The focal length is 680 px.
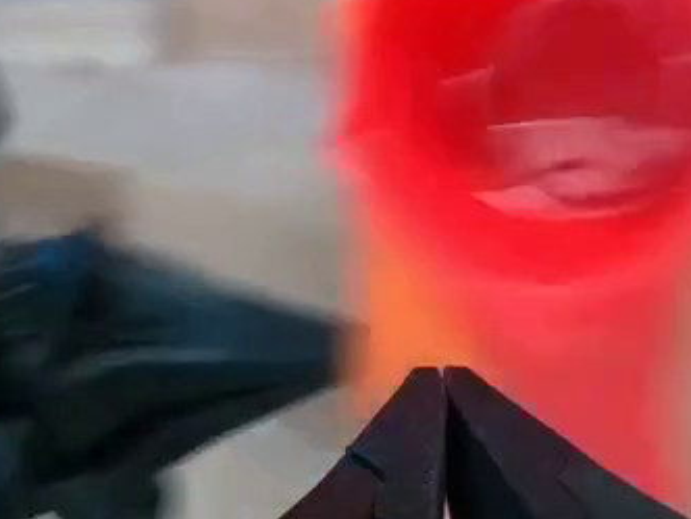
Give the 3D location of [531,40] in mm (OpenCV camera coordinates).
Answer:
(44, -52, 159)

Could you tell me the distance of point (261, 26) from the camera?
0.225m

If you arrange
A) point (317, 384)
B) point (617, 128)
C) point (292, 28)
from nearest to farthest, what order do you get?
point (617, 128)
point (317, 384)
point (292, 28)

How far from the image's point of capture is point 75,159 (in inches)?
11.68

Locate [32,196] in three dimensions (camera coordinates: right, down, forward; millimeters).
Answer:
(-144, -29, 321)

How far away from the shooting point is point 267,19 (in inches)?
8.77

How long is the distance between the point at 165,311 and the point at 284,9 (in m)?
0.104

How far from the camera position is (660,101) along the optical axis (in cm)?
14.9

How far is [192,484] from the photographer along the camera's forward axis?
29.4cm

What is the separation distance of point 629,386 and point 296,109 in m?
0.133

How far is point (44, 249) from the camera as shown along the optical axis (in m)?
0.172

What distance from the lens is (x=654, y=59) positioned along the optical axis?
14.9 centimetres

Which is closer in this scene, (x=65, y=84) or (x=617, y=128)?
(x=617, y=128)

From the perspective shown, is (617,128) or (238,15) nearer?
(617,128)

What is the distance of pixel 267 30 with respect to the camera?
0.734 feet

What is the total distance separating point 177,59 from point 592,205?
0.532 feet

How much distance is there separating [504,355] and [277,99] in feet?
0.366

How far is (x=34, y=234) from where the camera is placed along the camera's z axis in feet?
1.068

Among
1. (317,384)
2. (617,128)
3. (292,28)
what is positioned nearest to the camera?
(617,128)

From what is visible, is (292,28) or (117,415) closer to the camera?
(117,415)

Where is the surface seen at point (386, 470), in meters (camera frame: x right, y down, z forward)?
(0.004, 0.022, 0.069)

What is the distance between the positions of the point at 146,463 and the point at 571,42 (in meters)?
0.151

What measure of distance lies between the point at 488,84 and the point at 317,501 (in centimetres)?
12.7
